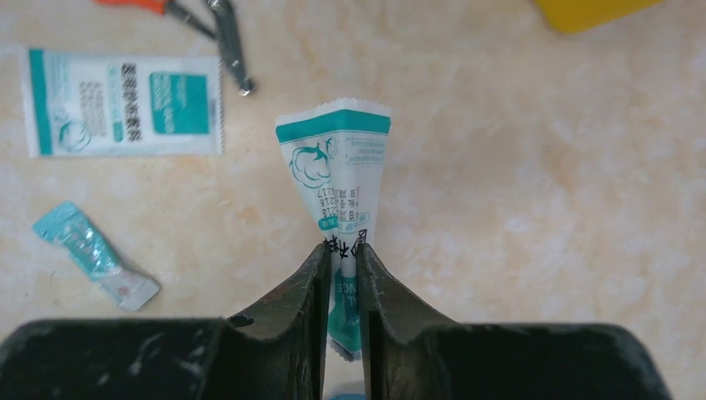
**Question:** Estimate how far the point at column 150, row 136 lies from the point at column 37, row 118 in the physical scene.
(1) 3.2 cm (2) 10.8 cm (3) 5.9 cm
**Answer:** 3

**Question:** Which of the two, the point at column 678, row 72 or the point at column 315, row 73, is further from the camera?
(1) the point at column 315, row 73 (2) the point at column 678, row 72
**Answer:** 2

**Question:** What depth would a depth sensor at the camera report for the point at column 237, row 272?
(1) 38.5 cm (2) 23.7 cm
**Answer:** 2

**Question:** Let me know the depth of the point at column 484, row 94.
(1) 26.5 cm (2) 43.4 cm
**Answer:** 1

